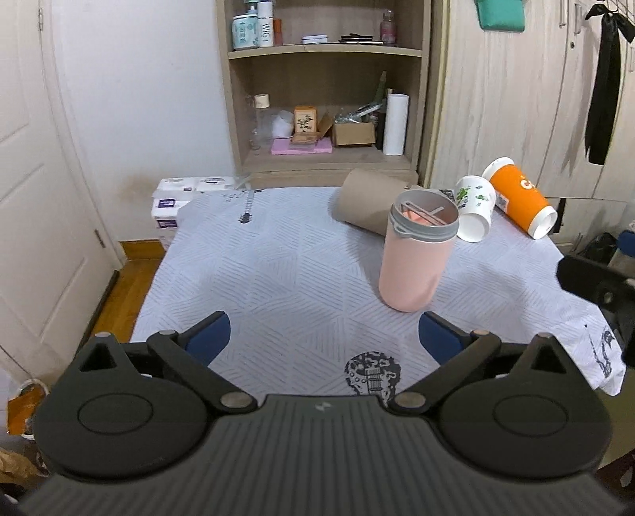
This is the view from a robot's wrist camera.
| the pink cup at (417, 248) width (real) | 58 millimetres |
